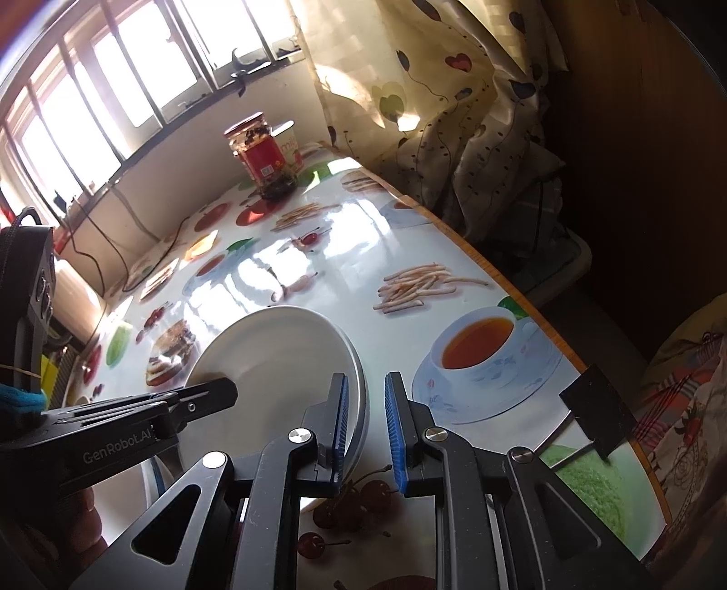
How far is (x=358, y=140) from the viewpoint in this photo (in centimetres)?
46.5

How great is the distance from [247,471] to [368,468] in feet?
0.307

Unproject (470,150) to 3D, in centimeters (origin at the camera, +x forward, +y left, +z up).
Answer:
(38.6, -17.7, 26.1)

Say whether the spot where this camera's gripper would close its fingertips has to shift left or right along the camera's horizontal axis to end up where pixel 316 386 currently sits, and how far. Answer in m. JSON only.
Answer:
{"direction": "left", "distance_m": 0.027}

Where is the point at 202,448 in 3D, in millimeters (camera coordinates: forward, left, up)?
(121, 88, -77)

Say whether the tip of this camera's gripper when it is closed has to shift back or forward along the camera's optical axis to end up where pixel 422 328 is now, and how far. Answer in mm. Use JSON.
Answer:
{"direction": "forward", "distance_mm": 52}

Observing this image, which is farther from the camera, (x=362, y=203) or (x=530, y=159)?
(x=530, y=159)

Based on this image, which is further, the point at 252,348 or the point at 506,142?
the point at 506,142

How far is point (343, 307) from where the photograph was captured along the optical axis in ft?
0.702

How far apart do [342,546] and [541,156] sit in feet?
2.633

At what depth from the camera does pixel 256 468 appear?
0.212 ft

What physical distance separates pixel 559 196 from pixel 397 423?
66.5cm

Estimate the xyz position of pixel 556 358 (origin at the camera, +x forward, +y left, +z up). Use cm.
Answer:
(13.7, -11.6, -3.0)

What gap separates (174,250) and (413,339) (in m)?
0.490

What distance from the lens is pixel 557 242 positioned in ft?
1.798

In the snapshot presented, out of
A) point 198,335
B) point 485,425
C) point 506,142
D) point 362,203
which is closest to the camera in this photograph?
point 485,425

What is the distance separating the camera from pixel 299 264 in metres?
0.266

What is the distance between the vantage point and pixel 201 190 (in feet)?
1.759

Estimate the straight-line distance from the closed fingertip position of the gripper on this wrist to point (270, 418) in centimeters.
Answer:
6.8

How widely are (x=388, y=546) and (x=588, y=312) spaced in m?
0.933

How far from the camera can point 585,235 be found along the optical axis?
599mm

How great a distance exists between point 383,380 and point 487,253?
49.1 cm

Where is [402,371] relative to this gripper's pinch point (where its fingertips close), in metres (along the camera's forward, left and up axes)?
(0.039, -0.023, -0.003)

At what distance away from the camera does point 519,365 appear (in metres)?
0.144

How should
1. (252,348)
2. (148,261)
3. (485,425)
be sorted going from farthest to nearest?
1. (148,261)
2. (252,348)
3. (485,425)

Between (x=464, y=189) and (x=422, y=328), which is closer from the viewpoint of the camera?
(x=422, y=328)

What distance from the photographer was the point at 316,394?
0.490 feet
